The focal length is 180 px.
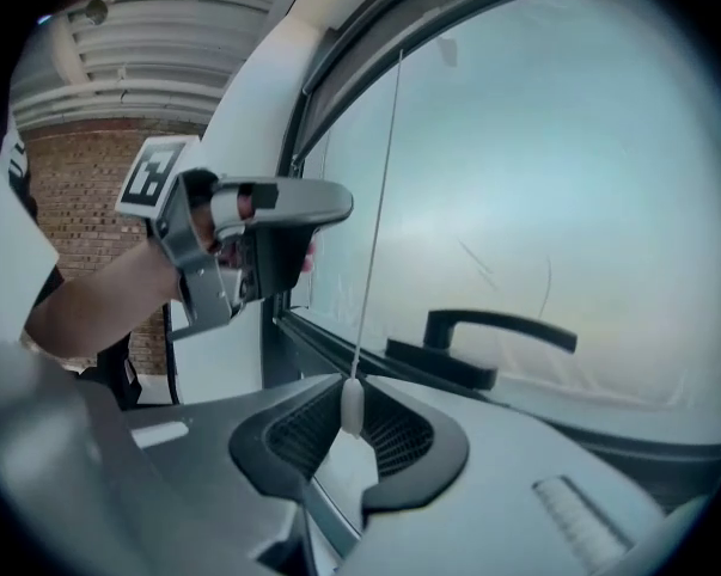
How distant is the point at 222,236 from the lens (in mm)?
105

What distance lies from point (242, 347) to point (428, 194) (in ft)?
1.808

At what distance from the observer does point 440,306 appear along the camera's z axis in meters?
0.186

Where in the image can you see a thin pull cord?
(380,201)

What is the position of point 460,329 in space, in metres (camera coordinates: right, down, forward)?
(0.095, 0.039, 0.156)

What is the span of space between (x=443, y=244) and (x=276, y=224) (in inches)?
6.60

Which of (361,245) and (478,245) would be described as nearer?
(478,245)

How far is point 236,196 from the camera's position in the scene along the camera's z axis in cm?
10.2

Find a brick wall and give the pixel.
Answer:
(90, 189)

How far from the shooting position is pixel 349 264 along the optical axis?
326 mm

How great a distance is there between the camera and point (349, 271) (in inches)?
12.80

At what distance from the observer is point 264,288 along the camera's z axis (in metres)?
0.151

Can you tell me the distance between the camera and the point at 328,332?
0.931 feet

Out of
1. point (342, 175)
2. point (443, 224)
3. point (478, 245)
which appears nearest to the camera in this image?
point (478, 245)

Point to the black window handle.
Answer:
[495, 322]

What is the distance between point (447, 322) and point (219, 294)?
0.190 m

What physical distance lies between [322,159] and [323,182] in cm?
43.7

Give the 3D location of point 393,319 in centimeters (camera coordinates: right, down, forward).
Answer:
(4.5, 4.2, 23.6)

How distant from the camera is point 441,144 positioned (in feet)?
0.605

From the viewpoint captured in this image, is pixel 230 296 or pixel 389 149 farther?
pixel 389 149
